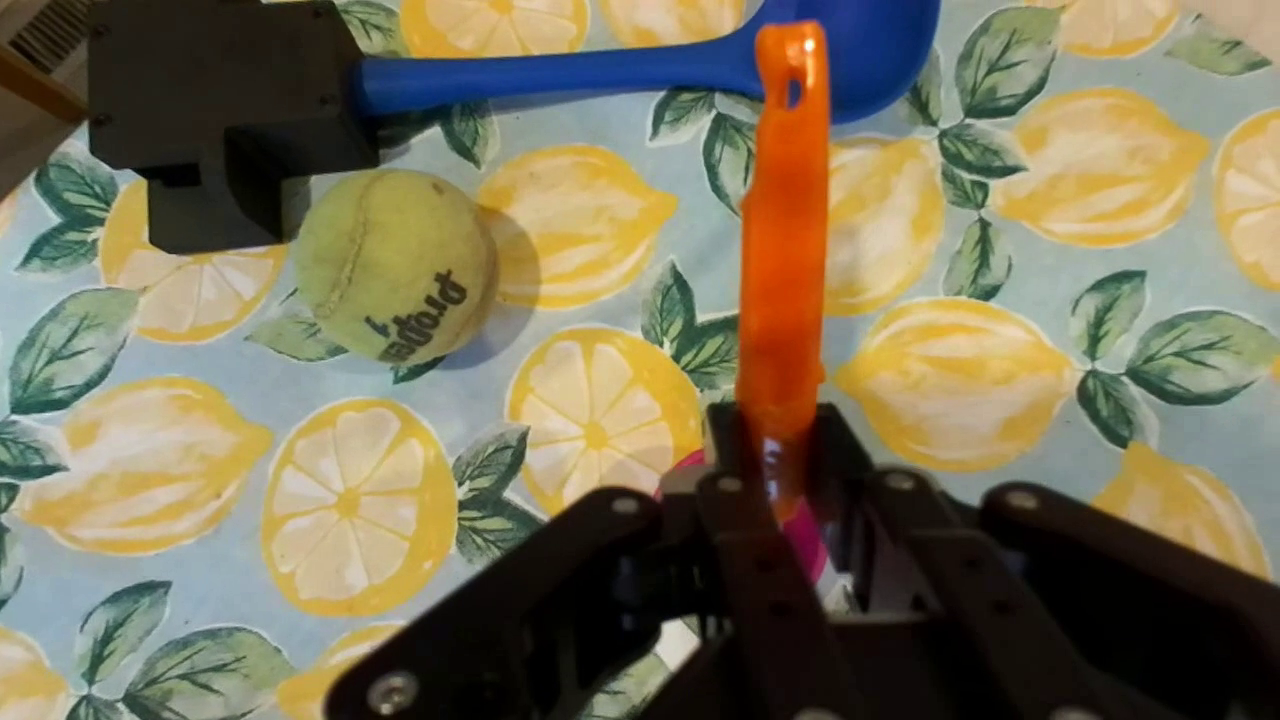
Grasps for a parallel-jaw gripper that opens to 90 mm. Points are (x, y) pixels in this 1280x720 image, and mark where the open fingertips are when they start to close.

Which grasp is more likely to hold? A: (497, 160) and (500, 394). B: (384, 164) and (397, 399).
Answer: B

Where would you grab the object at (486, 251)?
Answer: [[317, 369], [499, 185]]

